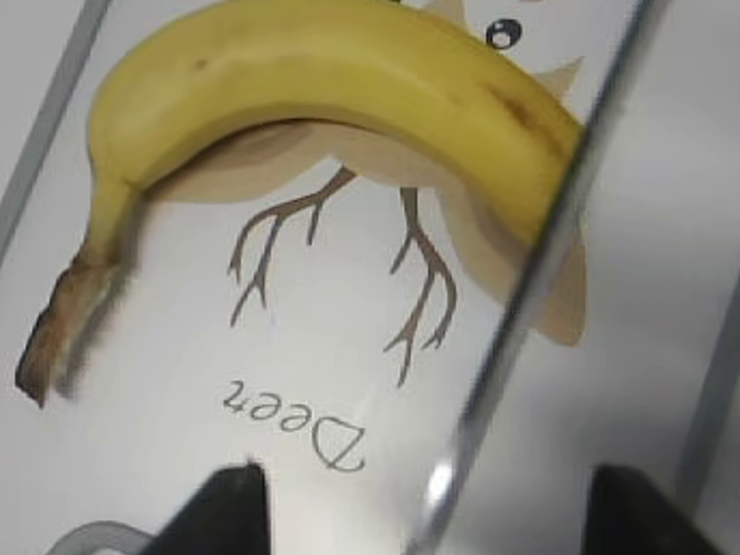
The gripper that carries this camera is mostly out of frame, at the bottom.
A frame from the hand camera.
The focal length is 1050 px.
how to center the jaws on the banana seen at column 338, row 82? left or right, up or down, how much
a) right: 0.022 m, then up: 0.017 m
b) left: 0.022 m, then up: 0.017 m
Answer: b
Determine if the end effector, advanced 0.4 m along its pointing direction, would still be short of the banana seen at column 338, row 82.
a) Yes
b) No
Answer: b
